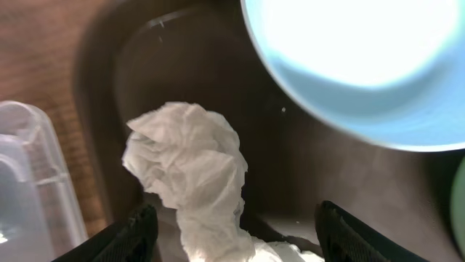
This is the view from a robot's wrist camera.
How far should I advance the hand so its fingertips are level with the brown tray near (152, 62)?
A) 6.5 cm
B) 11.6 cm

A)

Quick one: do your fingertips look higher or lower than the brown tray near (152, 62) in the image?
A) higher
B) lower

B)

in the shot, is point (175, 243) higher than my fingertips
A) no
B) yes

A)

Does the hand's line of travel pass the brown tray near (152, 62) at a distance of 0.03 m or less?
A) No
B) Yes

A)

